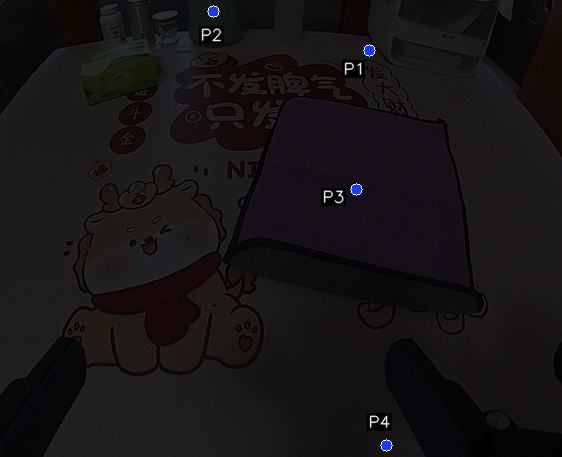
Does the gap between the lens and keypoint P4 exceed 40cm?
no
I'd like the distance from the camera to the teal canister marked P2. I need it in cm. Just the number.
61.1
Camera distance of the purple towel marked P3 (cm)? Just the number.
45.8
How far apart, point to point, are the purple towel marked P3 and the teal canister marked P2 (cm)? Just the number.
46.8
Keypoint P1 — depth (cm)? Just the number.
73.4
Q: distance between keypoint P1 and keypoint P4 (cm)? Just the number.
76.3
